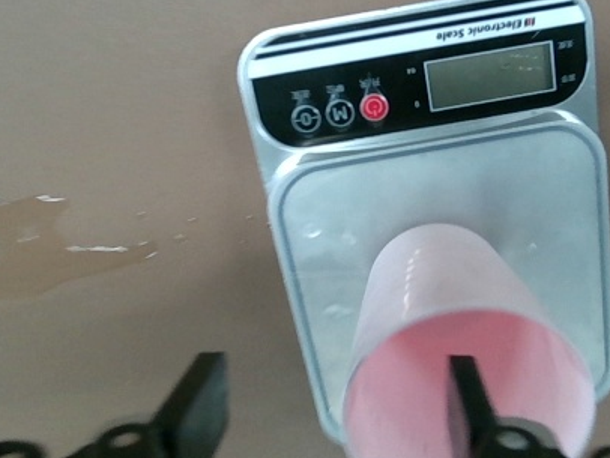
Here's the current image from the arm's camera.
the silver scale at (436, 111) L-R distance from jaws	right by 0.037 m
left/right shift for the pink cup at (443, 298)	right by 0.032 m
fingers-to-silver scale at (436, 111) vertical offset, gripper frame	up by 0.076 m
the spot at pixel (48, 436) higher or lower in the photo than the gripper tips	lower
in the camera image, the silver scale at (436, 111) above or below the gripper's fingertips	above
